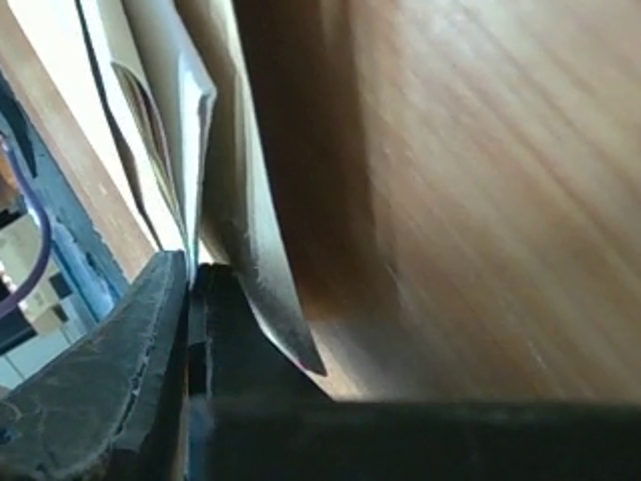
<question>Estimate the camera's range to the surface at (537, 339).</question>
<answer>7.9 cm.</answer>
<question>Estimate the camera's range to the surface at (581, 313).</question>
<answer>7.0 cm.</answer>
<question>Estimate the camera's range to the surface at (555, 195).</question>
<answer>6.4 cm.</answer>
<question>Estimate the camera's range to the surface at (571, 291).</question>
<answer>7.0 cm.</answer>
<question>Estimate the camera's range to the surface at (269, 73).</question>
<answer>10.1 cm.</answer>
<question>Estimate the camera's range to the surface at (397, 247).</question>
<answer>9.6 cm.</answer>
